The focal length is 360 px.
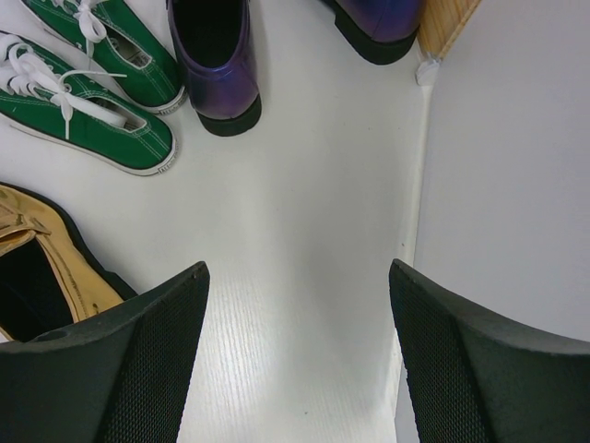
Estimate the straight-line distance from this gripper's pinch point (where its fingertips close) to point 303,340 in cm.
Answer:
25.0

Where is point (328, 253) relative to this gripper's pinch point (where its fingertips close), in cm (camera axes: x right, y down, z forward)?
(3.2, 1.4, 24.4)

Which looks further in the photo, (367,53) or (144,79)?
(367,53)

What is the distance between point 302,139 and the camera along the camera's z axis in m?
0.41

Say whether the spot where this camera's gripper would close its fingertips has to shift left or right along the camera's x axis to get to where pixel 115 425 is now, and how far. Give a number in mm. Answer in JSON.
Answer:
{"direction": "left", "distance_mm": 38}

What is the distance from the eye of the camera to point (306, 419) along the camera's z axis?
364 mm

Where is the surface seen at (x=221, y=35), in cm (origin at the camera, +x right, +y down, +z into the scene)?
(-7.7, -18.2, 34.9)

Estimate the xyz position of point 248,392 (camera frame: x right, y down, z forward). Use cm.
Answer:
(-5.3, 17.3, 36.6)

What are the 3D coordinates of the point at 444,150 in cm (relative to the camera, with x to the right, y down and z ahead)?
(16.0, -8.0, 39.9)

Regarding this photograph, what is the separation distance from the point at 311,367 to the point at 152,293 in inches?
11.83

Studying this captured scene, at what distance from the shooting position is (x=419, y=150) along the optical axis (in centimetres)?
41.7

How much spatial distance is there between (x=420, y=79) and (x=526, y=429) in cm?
42.9

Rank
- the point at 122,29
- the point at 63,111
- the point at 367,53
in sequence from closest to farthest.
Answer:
the point at 63,111
the point at 122,29
the point at 367,53

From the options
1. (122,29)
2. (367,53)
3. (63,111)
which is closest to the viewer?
(63,111)

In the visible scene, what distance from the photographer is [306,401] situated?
1.204 feet

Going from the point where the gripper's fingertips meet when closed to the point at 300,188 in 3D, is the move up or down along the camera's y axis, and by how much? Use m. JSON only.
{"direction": "up", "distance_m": 0.057}

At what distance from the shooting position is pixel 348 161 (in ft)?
1.35

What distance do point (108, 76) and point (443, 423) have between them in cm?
41.9

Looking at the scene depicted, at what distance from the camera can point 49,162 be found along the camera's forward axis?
398 mm

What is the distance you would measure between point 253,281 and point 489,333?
1.065 feet

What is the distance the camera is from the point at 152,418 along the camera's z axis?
0.09 meters

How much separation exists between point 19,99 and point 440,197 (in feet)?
1.50

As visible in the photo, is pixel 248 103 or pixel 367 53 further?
pixel 367 53

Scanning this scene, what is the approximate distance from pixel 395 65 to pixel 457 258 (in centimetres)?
23.9

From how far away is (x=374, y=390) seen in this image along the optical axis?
1.218ft

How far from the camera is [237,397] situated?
365 mm

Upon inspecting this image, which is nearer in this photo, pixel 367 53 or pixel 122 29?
pixel 122 29
